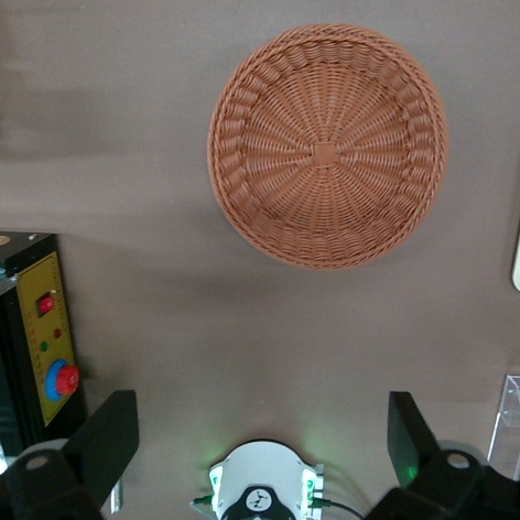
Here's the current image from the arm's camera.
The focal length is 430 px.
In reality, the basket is 29 cm wide.
